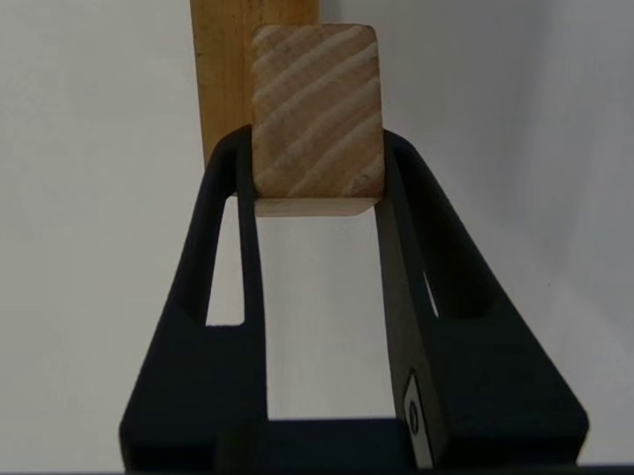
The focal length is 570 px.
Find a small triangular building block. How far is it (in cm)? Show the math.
Pixel: (316, 105)
Edge pixels: (253, 121), (381, 118)
Size in the image = √((381 − 253)² + (121 − 118)²) = 128 px
True size ≈ 2.4 cm
Depth = focal length × true size / size in the image = 570 × 2.4 / 128 = 10.7 cm
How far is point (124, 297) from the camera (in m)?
0.234
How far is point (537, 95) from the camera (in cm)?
17.7
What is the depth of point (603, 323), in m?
0.219
